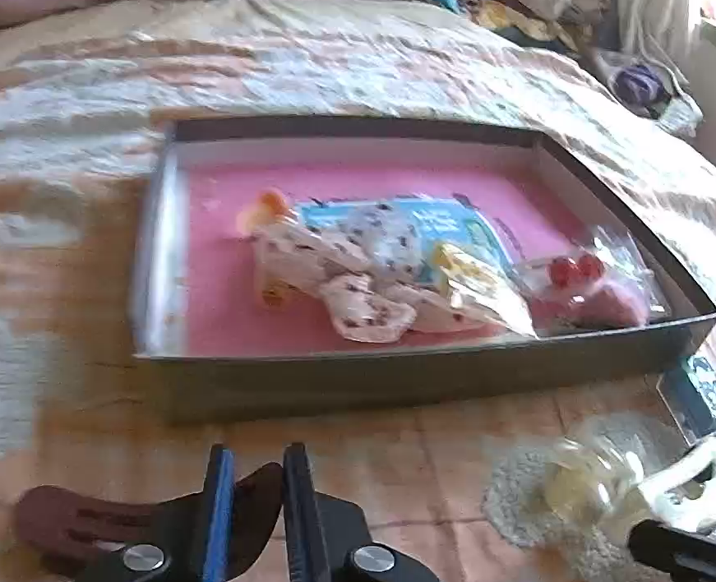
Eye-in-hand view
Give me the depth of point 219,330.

Approximately 22.5 centimeters.

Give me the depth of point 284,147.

Approximately 35.2 centimeters.

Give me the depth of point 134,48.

Approximately 55.4 centimeters.

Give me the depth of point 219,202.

Approximately 30.8 centimeters.

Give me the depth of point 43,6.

Approximately 89.3 centimeters.

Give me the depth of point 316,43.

Approximately 65.3 centimeters.

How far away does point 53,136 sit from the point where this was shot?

Approximately 36.7 centimeters.

